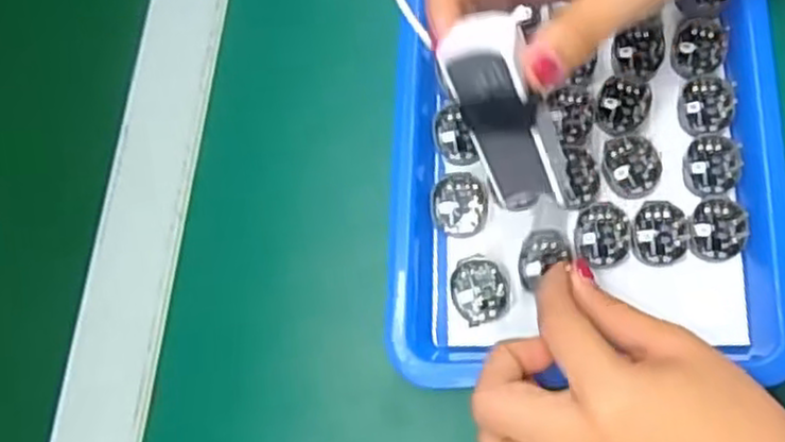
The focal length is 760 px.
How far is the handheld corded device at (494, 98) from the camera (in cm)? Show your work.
Edge pixels: (470, 14), (527, 207)
Actual span ≈ 7.5 cm
Span in the image = √((527 - 470)² + (207 - 14)²) = 201 px
Depth = focal length · actual span / span in the image = 760 · 7.5 / 201 = 28.4 cm
